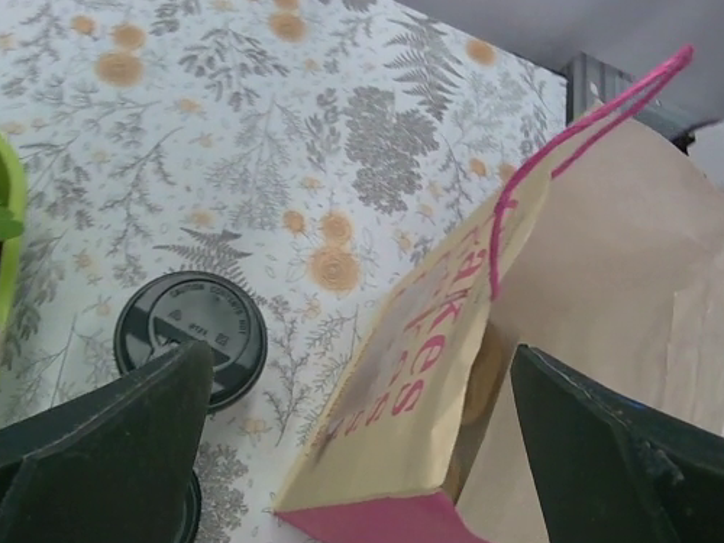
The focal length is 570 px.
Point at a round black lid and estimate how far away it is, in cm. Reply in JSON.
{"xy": [183, 306], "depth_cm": 34.1}
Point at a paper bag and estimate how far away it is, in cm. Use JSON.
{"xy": [633, 268], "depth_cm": 33.5}
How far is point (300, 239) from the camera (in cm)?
50.2
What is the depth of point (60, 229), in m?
0.435
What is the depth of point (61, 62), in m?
0.491
